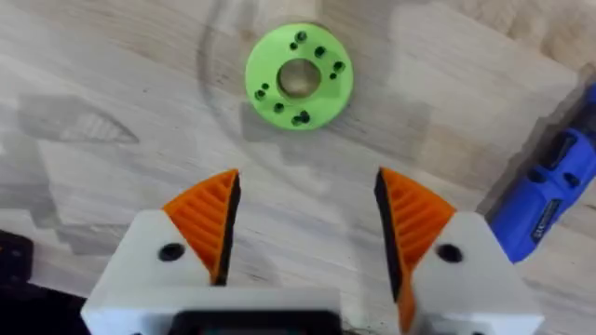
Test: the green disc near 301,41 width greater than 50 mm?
yes
